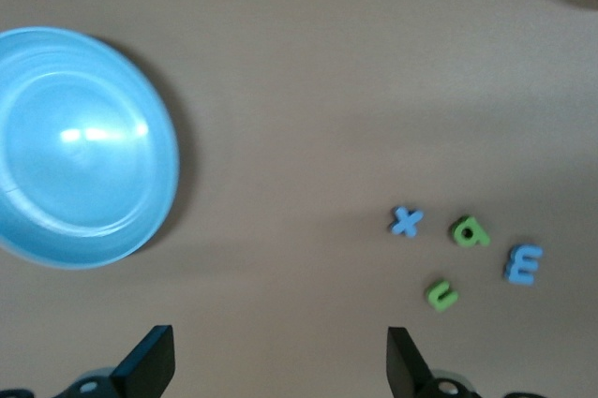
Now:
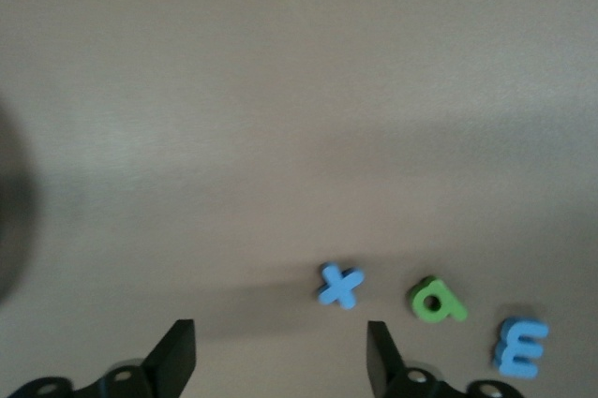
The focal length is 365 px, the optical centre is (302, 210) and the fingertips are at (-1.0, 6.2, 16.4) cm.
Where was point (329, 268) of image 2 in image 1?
[399, 209]
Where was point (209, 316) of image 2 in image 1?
[315, 243]
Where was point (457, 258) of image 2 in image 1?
[484, 203]
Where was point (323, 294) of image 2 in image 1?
[395, 227]
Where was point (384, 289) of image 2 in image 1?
[436, 224]
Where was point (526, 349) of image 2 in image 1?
[527, 265]
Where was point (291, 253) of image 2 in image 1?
[374, 199]
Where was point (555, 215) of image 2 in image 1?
[549, 173]
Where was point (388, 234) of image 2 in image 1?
[439, 186]
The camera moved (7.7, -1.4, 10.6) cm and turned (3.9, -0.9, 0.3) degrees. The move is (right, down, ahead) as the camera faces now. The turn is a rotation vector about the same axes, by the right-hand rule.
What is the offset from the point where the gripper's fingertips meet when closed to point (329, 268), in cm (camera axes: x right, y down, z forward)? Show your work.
Match in image 1: (399, 209)
Lens distortion: small
Corrected for the turn = (399, 209) rotated by (-3.9, 0.9, -0.3) degrees = (405, 233)
Disparity in x = 405 − 329 = 76 px
Pixels from centre = 405 − 302 = 103 px
Depth = (focal length × move right − pixels from centre × move ahead) ÷ disparity = (365 × 7.7 − 103 × 10.6) ÷ 76 = (2810.5 − 1091.8) ÷ 76 = 1718.7 ÷ 76 = 22.6 cm
Right of the camera = (x − centre x) × depth ÷ focal length = (329 − 302) × 22.6 ÷ 365 = 1.7 cm
Down from the camera = (y − centre y) × depth ÷ focal length = (268 − 210) × 22.6 ÷ 365 = 3.6 cm
From the fingertips = (right, down, depth) − fingertips = (1.7, 3.6, 22.6) − (-1.0, 6.2, 16.4) = (2.7, -2.6, 6.2) cm
Between the fingers? no
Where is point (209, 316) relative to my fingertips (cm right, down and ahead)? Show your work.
Match in image 1: (315, 243)
Lens distortion: small
Corrected for the turn = (315, 243) rotated by (-3.9, 0.9, -0.3) degrees = (321, 268)
Disparity in x = 321 − 209 = 112 px
Pixels from centre = 321 − 302 = 19 px
Depth = (focal length × move right − pixels from centre × move ahead) ÷ disparity = (365 × 7.7 − 19 × 10.6) ÷ 112 = (2810.5 − 201.4) ÷ 112 = 2609.1 ÷ 112 = 23.3 cm
Right of the camera = (x − centre x) × depth ÷ focal length = (209 − 302) × 23.3 ÷ 365 = -5.9 cm
Down from the camera = (y − centre y) × depth ÷ focal length = (316 − 210) × 23.3 ÷ 365 = 6.8 cm
From the fingertips = (right, down, depth) − fingertips = (-5.9, 6.8, 23.3) − (-1.0, 6.2, 16.4) = (-4.9, 0.6, 6.9) cm
Between the fingers? no
